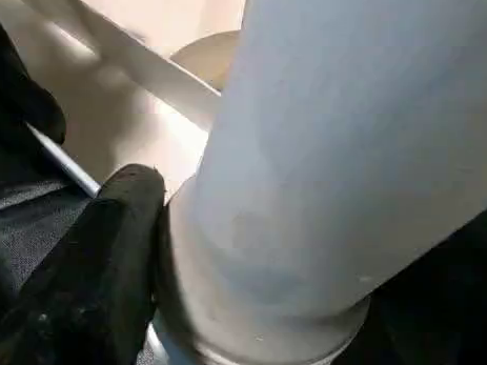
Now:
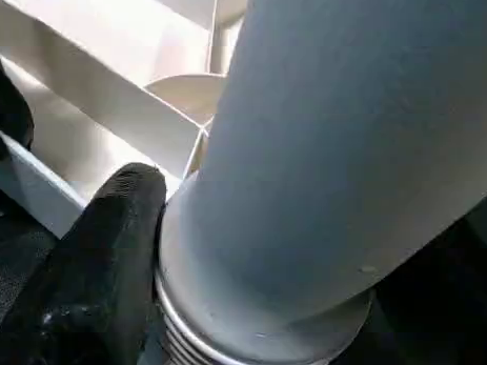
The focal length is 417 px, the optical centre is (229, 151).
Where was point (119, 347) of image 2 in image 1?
on the gripper
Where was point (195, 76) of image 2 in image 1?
[228, 36]
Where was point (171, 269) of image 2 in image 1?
hidden
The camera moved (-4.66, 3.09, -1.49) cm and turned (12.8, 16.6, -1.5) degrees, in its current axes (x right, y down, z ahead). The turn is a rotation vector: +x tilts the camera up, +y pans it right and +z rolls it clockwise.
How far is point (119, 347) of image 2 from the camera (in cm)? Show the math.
Same point in image 1: it moves with the camera, so can't triangulate
Estimated depth ≈ 6.2 cm
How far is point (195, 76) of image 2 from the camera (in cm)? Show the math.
Same point in image 1: (228, 36)
Lens distortion: small
With the camera's turn undone = (228, 36) rotated by (-12.8, -16.6, 1.5) degrees = (107, 128)
Parallax in x = 107 − 195 = -88 px
Pixels from centre = 107 − 229 = -122 px
Depth = (focal length × move right − pixels from centre × move ahead) ÷ parallax = (417 × (-4.66) − (-122) × (-1.49)) ÷ (-88) = (-1943.22 − 181.78) ÷ (-88) = -2125 ÷ (-88) = 24.1 cm
